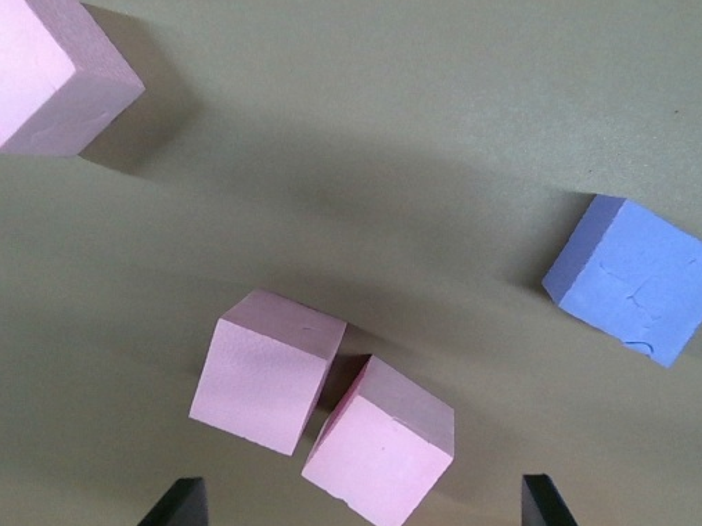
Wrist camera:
If the pink block at (276, 345) slid steadily leftward across the picture while the pink foam cube at (384, 449) stayed put, would their side-to-side gap shrink at first?
Answer:
no
Coming at the pink block at (276, 345) from the side opposite the pink foam cube at (384, 449): is that the right or left in the camera image?
Answer:
left
